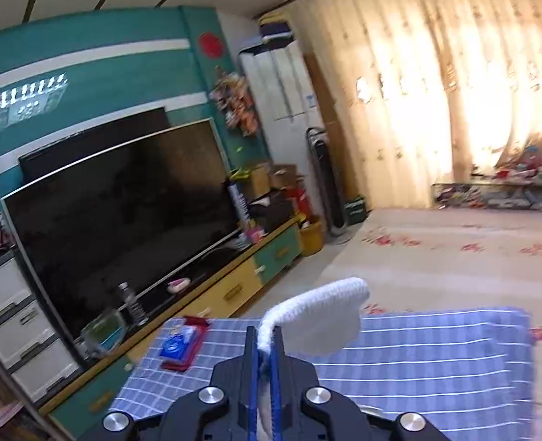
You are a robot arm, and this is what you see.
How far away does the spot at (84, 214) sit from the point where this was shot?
1.414 m.
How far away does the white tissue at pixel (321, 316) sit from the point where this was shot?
0.149 m.
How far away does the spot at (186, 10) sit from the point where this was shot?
2.146 m.
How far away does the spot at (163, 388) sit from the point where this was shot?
0.442 m.
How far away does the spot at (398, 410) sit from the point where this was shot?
0.294 m.
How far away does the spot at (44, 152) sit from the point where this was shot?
1.326 m.
